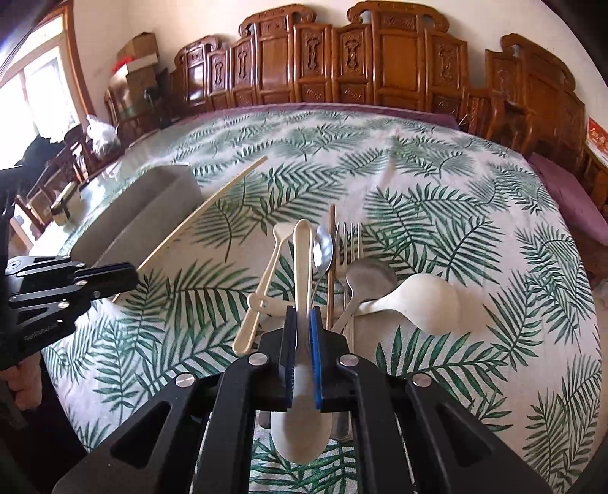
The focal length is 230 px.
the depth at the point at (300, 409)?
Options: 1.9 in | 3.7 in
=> 3.7 in
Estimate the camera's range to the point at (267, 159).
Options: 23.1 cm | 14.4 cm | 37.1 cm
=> 37.1 cm
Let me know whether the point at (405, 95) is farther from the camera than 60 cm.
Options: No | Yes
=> Yes
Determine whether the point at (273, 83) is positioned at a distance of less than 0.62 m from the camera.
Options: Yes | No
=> No
